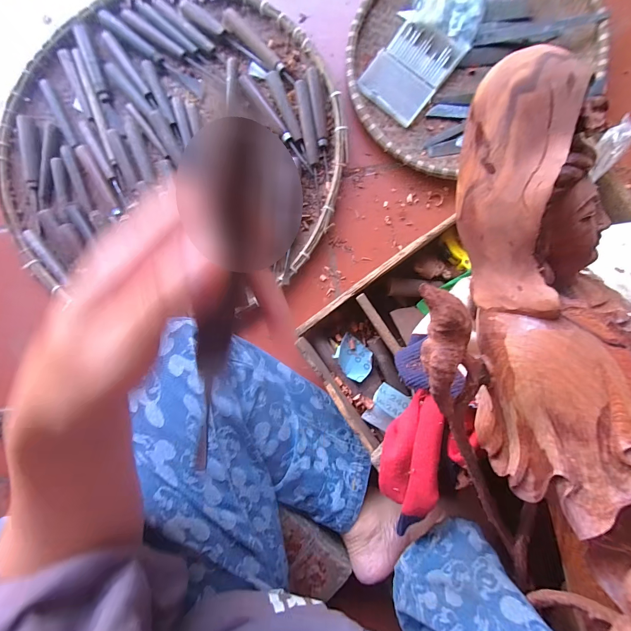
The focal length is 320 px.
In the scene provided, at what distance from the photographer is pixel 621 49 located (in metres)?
0.436

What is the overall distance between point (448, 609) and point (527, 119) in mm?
404

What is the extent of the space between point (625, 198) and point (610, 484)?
0.320 meters

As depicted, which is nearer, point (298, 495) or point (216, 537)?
point (216, 537)

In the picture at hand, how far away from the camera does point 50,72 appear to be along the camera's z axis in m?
0.482

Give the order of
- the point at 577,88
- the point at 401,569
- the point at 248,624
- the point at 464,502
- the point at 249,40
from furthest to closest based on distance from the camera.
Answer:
the point at 249,40
the point at 464,502
the point at 401,569
the point at 248,624
the point at 577,88

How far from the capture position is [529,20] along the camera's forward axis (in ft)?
1.433

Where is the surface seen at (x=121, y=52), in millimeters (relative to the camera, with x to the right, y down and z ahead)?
(-292, -396, 475)

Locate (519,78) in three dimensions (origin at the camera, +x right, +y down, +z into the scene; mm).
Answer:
(103, -120, 160)

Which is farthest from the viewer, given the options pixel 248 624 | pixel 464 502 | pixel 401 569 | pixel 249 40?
pixel 249 40

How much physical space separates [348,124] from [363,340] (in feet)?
1.035

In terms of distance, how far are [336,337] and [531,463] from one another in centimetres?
25.9

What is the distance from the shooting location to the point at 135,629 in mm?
173

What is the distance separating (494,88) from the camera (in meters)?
0.168

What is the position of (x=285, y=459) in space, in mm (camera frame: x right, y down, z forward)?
(-36, 176, 385)

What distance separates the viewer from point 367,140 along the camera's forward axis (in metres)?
0.468

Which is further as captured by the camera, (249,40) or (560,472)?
(249,40)

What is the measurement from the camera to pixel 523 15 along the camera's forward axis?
439 mm

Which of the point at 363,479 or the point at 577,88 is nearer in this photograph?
the point at 577,88

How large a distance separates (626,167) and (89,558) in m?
0.713

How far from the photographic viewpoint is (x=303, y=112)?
0.456 meters

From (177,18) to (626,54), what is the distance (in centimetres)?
63.8

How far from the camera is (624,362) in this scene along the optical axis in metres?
0.178
